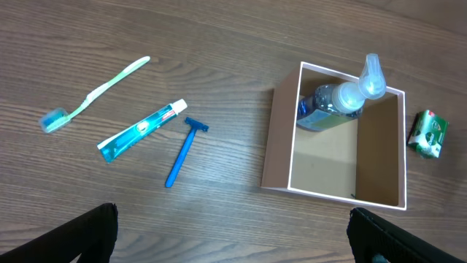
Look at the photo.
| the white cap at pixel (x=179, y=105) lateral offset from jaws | 3.5 inches to the left. |
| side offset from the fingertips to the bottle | 5.5 inches to the right. |
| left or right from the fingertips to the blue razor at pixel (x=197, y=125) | Left. |
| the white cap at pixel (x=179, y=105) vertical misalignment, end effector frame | 2.2 inches down. |
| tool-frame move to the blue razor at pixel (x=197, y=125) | 2.4 inches to the left; 3.5 inches down; 11.1 inches forward. |
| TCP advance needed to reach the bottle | 9.8 inches. |
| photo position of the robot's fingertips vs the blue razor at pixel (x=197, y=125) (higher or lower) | Lower. |
